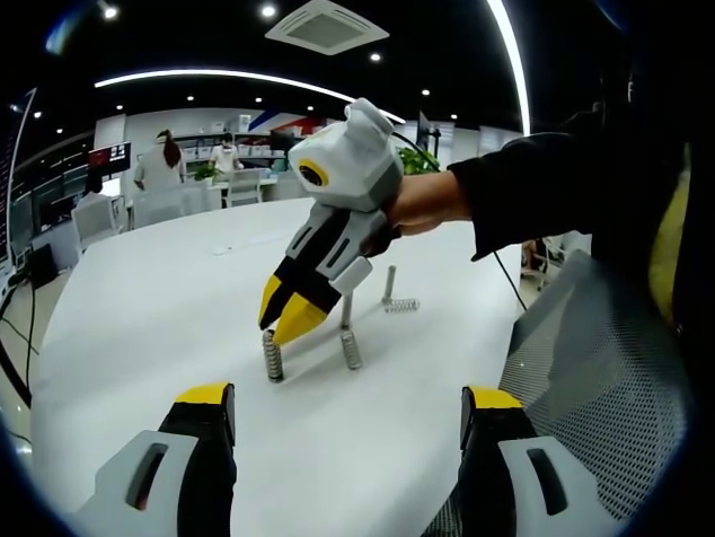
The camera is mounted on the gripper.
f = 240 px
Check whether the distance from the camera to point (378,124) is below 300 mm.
Yes
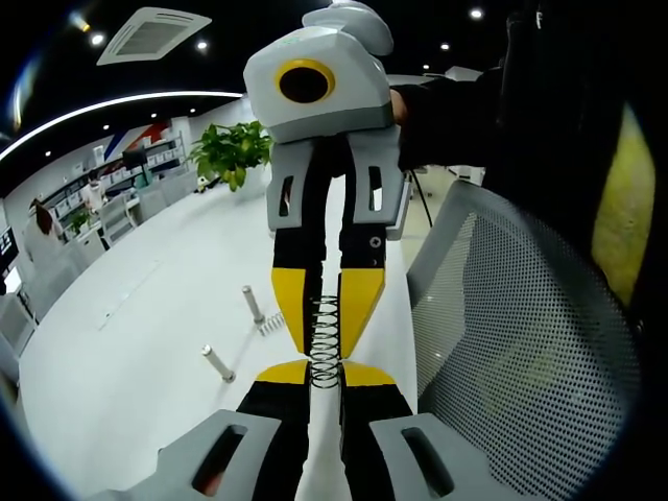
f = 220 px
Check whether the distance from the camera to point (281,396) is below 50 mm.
No
